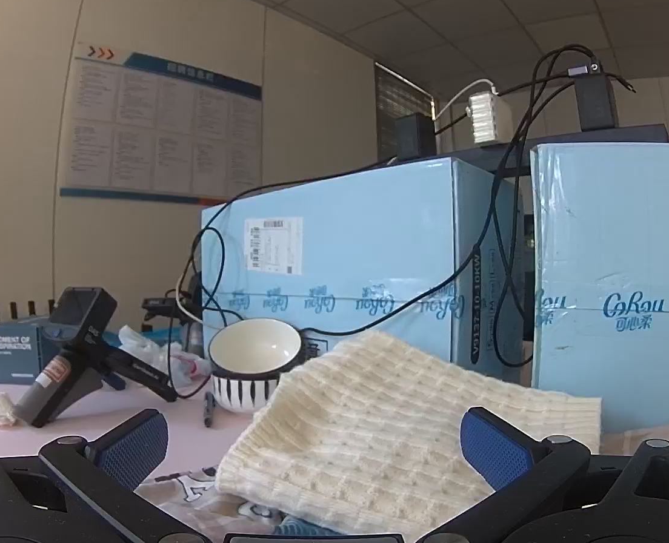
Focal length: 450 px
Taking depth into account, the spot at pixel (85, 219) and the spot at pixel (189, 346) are 141.1 cm apart.
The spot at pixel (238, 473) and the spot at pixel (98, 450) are 17.7 cm apart.
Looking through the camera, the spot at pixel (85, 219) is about 180.2 cm away.
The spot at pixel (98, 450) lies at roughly 9.2 cm from the camera.
